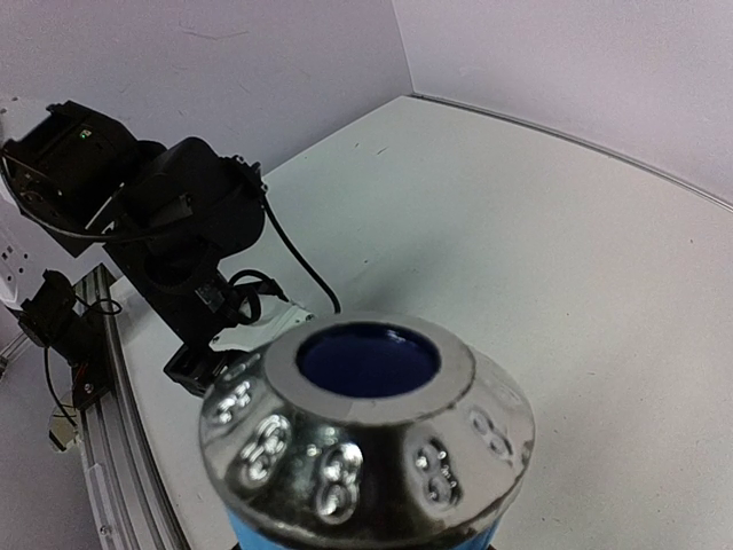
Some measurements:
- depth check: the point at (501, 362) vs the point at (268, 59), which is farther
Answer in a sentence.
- As for the point at (501, 362) and the point at (268, 59), the farther away is the point at (268, 59).
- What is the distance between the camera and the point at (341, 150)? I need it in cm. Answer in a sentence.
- The distance between the camera and the point at (341, 150) comes out to 68.4 centimeters.
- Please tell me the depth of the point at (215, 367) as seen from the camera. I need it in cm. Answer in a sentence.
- Looking through the camera, the point at (215, 367) is about 25.8 centimeters away.
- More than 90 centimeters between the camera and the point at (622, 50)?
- No
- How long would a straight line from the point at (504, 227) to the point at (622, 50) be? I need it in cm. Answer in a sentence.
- The straight-line distance between the point at (504, 227) and the point at (622, 50) is 31.7 centimeters.
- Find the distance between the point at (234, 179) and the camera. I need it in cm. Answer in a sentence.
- Looking through the camera, the point at (234, 179) is about 21.3 centimeters away.
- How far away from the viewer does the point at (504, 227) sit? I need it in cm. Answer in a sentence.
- The camera sees the point at (504, 227) at a depth of 44.6 centimeters.
